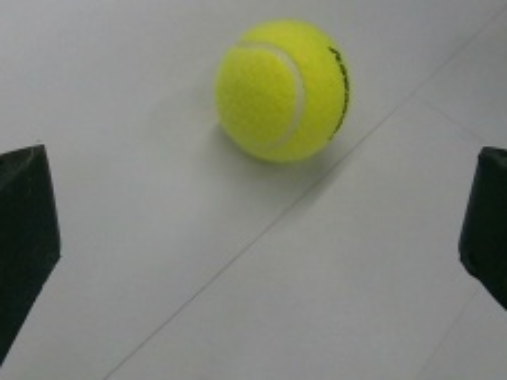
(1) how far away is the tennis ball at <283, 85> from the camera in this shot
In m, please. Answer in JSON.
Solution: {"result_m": 0.207}
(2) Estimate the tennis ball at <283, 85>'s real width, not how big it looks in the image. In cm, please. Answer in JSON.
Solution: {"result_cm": 6.0}
